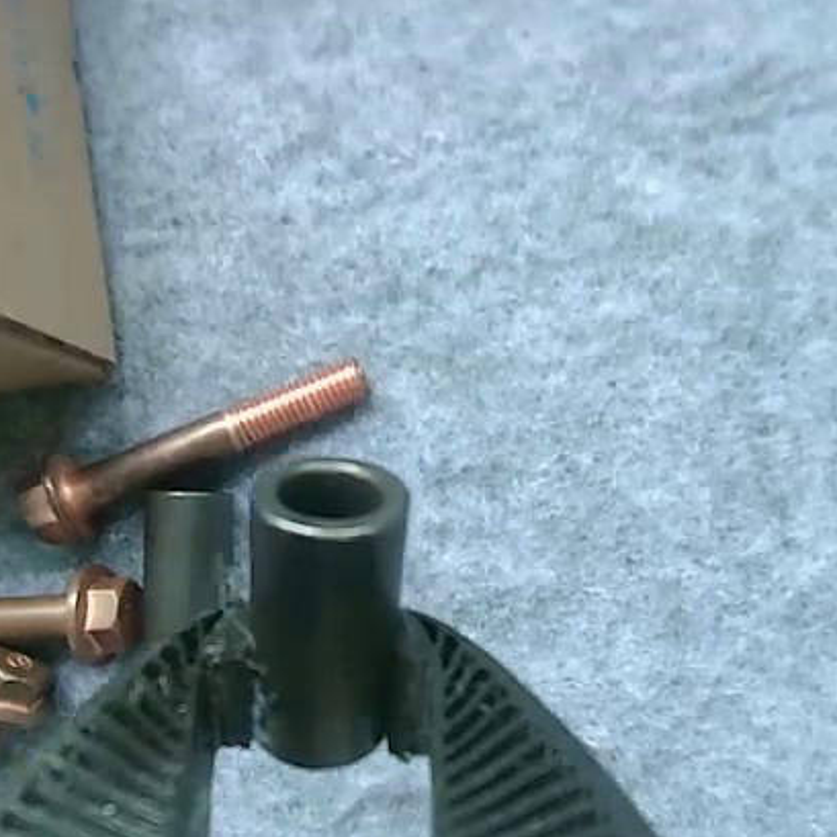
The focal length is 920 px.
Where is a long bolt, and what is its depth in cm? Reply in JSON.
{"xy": [1, 688], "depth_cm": 18.4}
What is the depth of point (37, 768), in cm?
9.1
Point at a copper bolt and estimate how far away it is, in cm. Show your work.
Pixel: (60, 506)
Endpoints: (23, 514), (363, 400)
Apparent size = sqrt((363 - 23)^2 + (514 - 400)^2) = 359 px
Actual size ≈ 7.2 cm
Depth = focal length * actual size / apparent size = 920 * 7.2 / 359 = 18.5 cm
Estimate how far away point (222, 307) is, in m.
0.195
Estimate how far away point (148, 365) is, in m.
0.197
